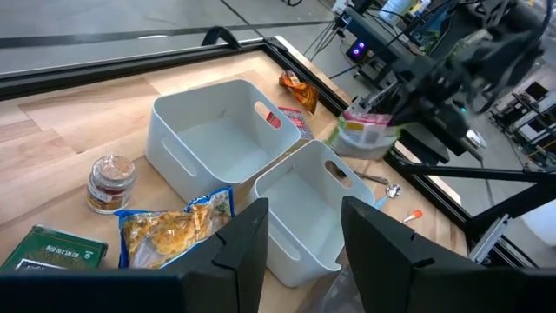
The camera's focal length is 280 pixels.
1. What forward advance puts the fingertips level with the jar? (in centimeters) Number only.
14.4
2. In which lateral direction, left or right, does the jar sit relative to the gripper?
left
